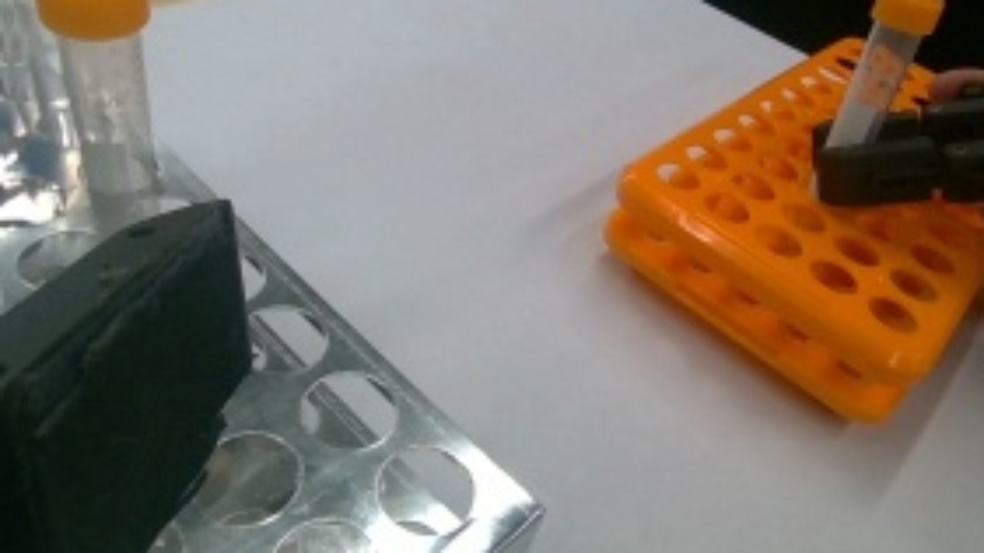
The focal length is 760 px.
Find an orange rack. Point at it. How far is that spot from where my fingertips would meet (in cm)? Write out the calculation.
Where the fingertips would meet: at (605, 226), depth ≈ 11.2 cm
Orange rack: at (835, 288), depth ≈ 27.2 cm
Ahead = object depth − fingertip depth = 27.2 − 11.2 = 16.0 cm
Right of the fingertips ≈ 9.7 cm
Down from the fingertips ≈ 2.5 cm
Distance = √(ahead² + right² + down²) = √(16.0² + 9.7² + 2.5²) = 18.9 cm
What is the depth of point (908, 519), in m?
0.25
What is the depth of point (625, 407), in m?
0.26
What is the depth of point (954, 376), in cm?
31.0
